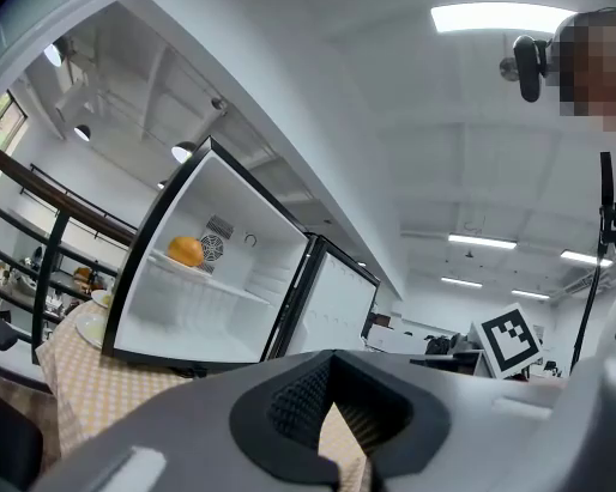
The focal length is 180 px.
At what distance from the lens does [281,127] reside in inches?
53.28

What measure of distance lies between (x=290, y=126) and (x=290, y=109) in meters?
0.16

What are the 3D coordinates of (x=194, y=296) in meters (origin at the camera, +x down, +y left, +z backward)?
(0.148, 0.357, -0.517)

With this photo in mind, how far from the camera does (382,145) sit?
104.48 inches

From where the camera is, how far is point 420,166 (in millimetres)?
2632

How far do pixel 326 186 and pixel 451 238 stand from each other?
2454mm

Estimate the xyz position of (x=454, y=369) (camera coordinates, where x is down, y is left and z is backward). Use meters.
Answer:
(0.120, -0.141, -0.117)

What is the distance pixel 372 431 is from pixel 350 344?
680 millimetres

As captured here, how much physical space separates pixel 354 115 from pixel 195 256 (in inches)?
103.47

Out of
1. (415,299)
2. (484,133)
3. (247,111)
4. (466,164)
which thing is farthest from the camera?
(415,299)

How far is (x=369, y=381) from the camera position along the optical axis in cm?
6.6

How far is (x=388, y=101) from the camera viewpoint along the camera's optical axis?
1996 millimetres

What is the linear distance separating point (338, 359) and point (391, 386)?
0.123ft

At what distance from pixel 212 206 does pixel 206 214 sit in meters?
0.03

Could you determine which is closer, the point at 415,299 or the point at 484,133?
the point at 484,133

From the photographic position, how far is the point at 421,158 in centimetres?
249.7

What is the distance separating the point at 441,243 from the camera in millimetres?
3756

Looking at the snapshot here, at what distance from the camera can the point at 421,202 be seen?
322.8 centimetres

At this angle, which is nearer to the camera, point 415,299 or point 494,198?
point 494,198

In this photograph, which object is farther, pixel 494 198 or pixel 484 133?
pixel 494 198

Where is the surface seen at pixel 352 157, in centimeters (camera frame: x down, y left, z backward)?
(-119.0, -56.5, -225.0)

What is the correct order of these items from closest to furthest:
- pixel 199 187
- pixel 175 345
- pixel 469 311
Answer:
pixel 175 345
pixel 199 187
pixel 469 311

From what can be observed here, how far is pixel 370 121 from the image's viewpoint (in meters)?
2.40
